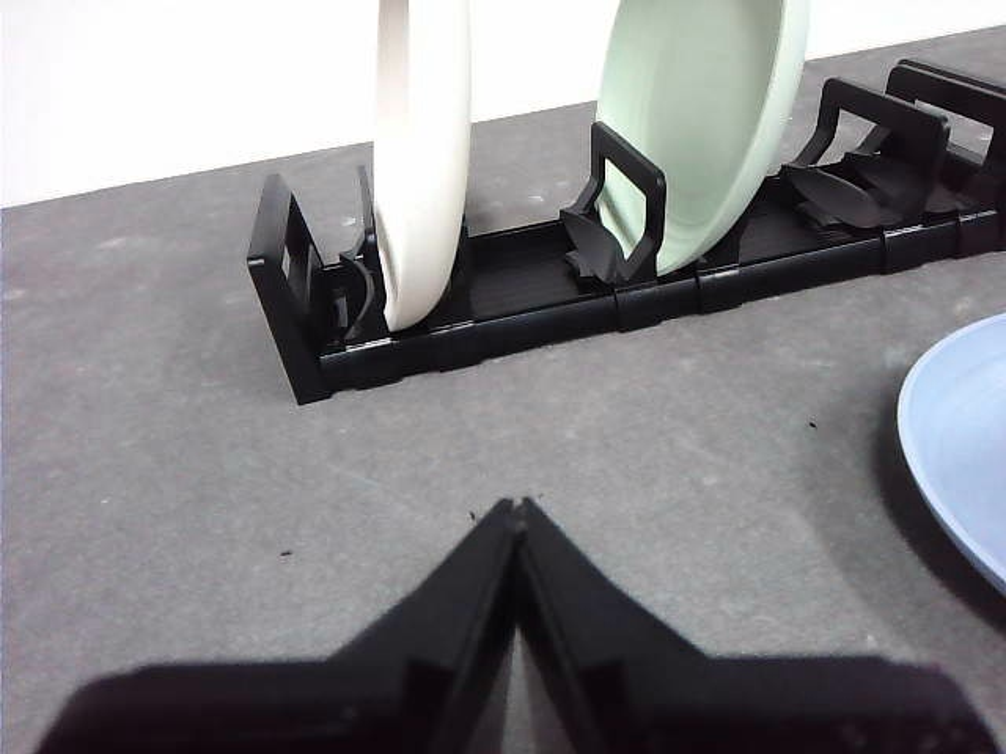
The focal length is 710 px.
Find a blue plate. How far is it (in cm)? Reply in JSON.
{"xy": [951, 404], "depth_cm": 28.4}
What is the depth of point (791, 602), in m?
0.23
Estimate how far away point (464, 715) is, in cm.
7.9
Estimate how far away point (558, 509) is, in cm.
27.9
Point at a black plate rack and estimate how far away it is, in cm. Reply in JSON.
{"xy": [909, 200], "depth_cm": 38.3}
